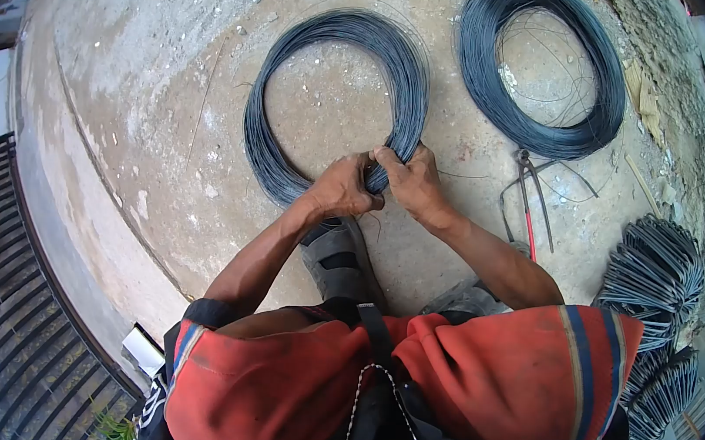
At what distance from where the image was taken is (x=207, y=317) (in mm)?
232

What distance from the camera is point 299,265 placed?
1.718ft

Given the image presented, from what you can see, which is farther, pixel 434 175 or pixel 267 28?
pixel 267 28

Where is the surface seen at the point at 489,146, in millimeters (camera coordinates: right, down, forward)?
(221, -119, 382)

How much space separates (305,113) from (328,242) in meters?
0.22

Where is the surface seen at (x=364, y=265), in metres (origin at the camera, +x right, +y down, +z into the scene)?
(0.021, 0.081, 0.472)

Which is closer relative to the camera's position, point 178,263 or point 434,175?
point 434,175

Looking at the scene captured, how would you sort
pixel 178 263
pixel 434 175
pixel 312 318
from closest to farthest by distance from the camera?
1. pixel 312 318
2. pixel 434 175
3. pixel 178 263

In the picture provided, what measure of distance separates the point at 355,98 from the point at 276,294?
428 mm

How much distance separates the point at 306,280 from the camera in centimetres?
53.2

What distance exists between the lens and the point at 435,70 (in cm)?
35.8

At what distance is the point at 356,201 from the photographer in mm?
316

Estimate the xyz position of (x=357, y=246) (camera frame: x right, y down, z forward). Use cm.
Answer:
(0.8, 4.5, 45.8)

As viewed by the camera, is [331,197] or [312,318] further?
[331,197]

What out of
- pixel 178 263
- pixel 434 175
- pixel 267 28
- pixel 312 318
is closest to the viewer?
pixel 312 318

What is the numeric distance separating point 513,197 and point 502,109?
0.15 m

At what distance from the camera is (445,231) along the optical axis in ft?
0.99

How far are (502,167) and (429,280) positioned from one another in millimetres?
242

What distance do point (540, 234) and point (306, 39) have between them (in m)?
0.52

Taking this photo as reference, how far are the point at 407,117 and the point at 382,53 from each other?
9.9 centimetres

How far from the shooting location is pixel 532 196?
0.39 metres

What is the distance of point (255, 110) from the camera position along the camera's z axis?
1.336 feet

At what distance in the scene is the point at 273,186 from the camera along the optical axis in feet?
1.36
